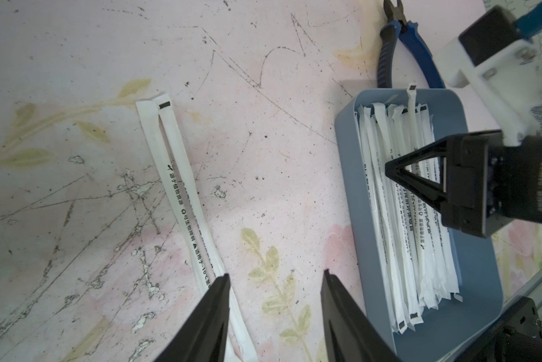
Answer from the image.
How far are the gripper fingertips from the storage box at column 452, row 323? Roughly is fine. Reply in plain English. From the fingertips, the distance to the storage box at column 452, row 323 comes to 0.28 m.
